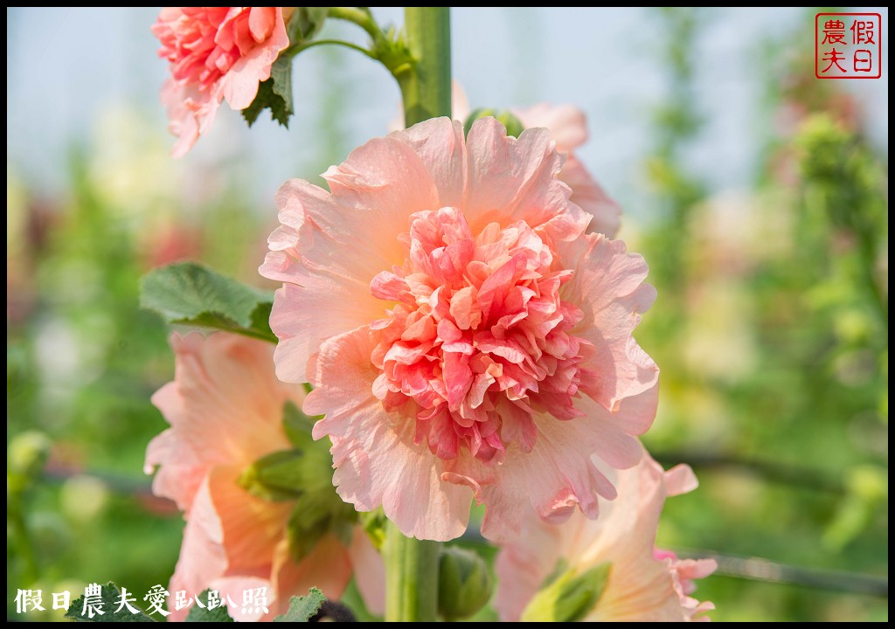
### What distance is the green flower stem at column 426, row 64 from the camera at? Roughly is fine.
35 centimeters or so.

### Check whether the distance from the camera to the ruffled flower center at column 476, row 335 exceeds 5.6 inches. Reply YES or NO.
YES

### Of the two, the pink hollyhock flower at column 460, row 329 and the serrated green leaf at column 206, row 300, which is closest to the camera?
That's the pink hollyhock flower.

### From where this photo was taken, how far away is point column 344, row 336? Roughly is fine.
I'd say 31 centimeters.

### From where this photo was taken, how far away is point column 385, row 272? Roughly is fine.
Roughly 31 centimeters from the viewpoint.

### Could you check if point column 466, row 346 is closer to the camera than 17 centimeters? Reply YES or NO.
NO

